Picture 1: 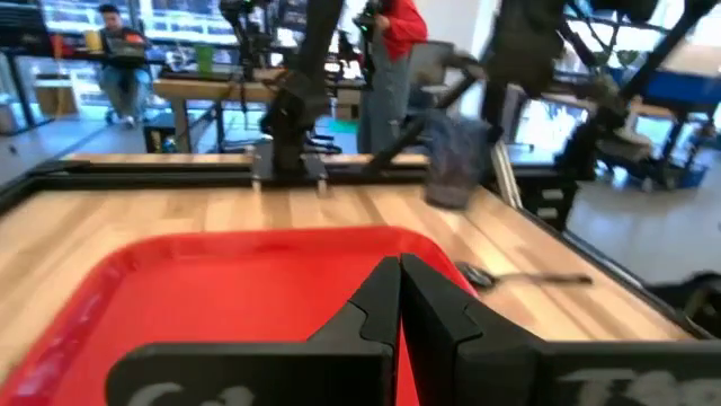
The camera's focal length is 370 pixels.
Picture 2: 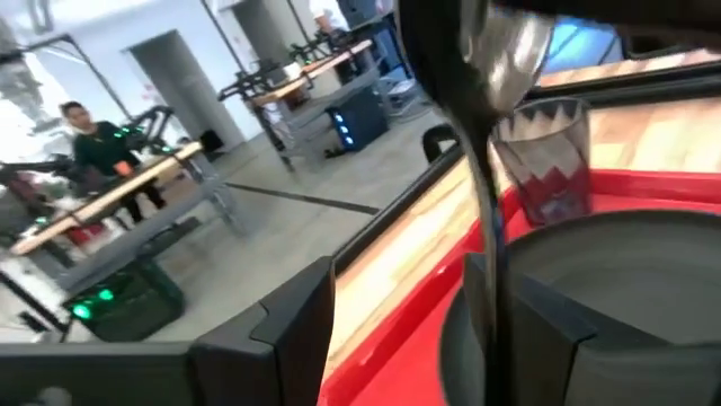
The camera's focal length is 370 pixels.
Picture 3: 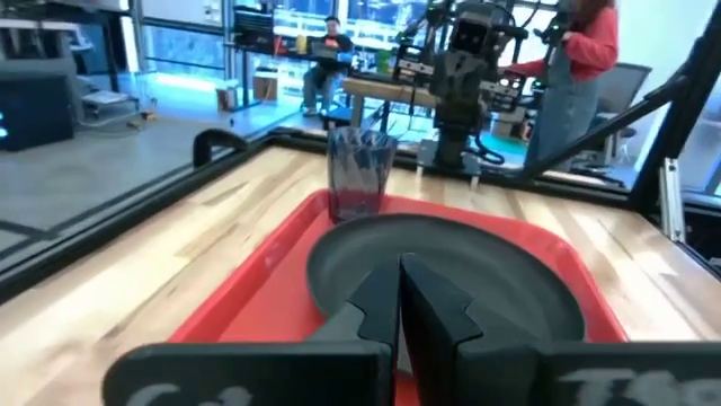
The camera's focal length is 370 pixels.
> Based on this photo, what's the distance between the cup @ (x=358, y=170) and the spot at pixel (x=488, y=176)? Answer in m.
0.38 m
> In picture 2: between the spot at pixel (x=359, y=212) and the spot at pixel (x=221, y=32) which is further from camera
the spot at pixel (x=221, y=32)
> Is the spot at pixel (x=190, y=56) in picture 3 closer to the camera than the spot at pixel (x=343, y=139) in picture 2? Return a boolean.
false
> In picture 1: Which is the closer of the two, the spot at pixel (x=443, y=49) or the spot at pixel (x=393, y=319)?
the spot at pixel (x=393, y=319)
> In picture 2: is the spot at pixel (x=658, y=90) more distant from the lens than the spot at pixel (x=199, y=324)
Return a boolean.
false
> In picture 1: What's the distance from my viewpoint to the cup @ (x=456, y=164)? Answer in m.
0.57 m
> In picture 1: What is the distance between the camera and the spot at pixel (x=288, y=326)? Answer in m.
0.33 m
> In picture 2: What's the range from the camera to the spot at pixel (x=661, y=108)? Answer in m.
0.50 m
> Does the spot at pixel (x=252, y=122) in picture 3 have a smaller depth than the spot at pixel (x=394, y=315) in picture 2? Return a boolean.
false
